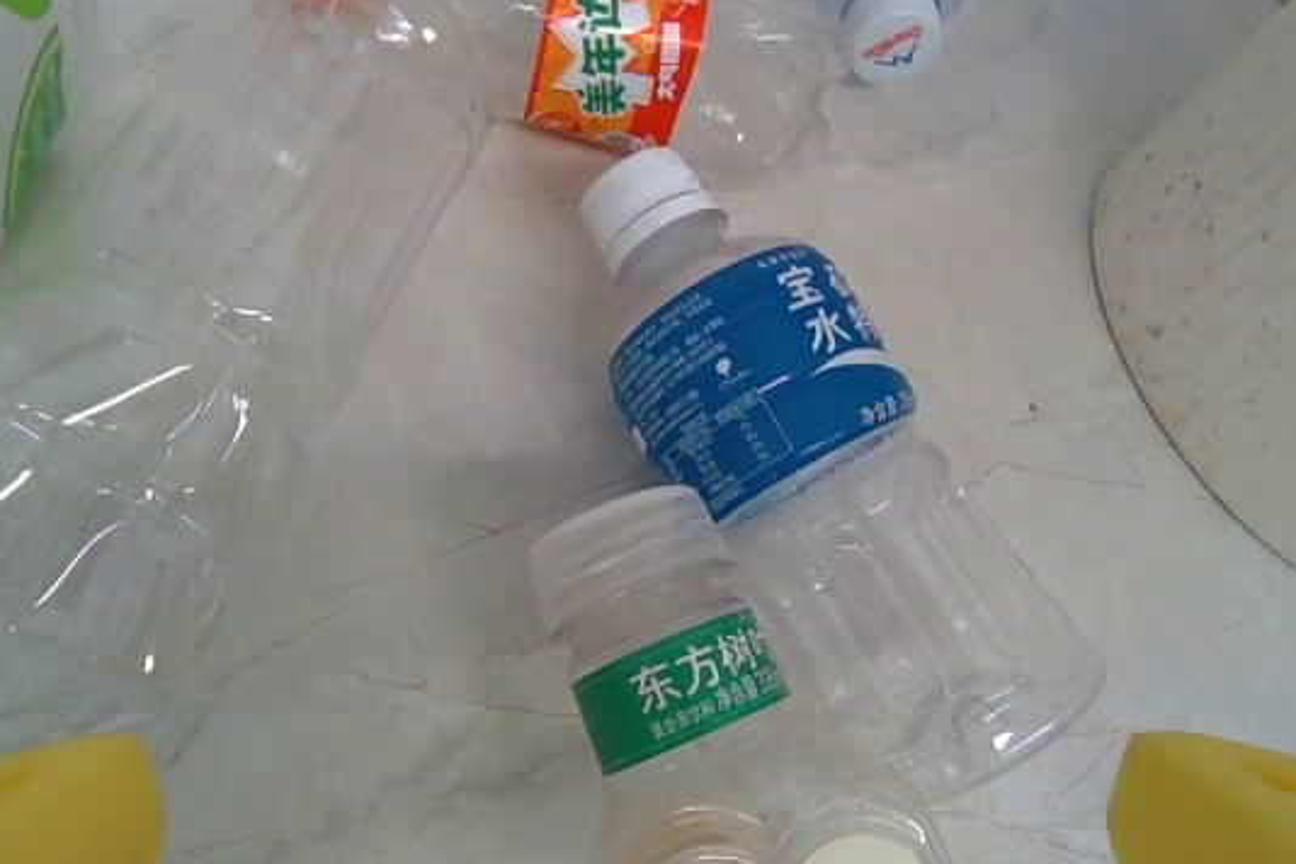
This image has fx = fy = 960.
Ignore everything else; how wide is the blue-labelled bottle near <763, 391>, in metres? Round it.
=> It measures about 0.05 m.
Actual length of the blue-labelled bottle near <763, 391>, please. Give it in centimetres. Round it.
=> About 16 cm.
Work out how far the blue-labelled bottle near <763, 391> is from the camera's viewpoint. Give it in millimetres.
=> Estimated at 198 mm.
